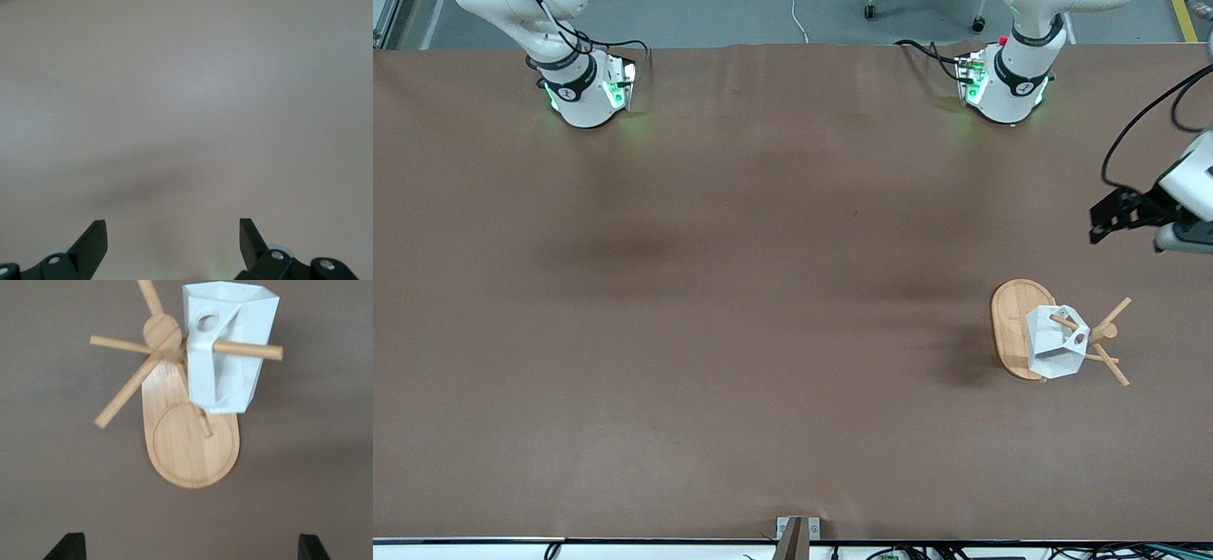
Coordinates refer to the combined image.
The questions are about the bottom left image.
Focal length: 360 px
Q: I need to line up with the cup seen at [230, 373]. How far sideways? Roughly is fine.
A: 2 cm right.
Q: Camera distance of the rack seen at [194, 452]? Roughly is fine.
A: 54 cm.
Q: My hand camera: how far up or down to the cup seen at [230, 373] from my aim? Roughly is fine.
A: 9 cm up.
